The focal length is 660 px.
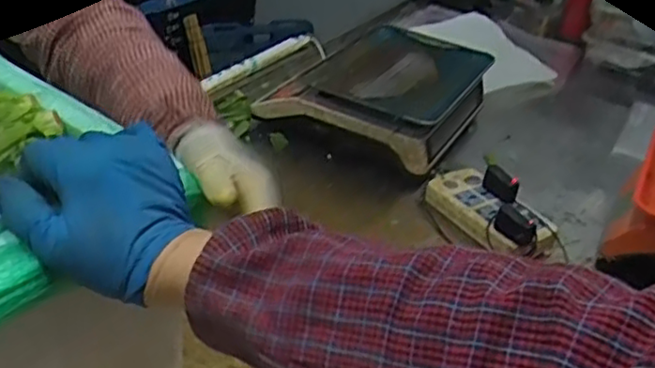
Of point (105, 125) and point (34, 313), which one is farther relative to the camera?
point (105, 125)

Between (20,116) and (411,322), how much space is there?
0.30 m

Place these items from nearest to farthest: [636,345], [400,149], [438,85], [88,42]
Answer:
[636,345], [88,42], [400,149], [438,85]

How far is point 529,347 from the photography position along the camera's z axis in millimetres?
271

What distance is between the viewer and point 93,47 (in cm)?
60.0

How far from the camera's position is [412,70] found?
1.12 metres

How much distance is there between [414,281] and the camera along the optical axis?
309mm

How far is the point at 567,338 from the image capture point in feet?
0.85

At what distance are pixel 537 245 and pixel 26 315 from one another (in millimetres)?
645

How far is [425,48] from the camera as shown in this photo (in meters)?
1.22

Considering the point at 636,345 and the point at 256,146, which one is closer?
the point at 636,345

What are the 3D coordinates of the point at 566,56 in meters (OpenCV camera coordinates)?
(0.525, -0.279, 1.458)

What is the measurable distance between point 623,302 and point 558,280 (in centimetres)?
2.6

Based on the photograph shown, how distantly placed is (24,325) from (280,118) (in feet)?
2.37

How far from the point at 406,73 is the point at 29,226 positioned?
2.719 feet

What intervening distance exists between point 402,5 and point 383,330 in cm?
154.8

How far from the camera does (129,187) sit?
0.38 meters

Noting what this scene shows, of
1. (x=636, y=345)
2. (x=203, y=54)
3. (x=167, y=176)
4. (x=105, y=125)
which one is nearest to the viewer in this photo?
(x=636, y=345)

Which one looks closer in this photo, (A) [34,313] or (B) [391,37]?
(A) [34,313]

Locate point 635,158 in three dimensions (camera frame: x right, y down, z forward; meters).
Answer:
(0.517, -0.043, 1.114)

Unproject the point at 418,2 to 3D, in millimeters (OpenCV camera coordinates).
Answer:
(233, -463, 1692)

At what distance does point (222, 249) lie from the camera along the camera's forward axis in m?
0.35

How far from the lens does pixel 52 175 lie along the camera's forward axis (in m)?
0.37
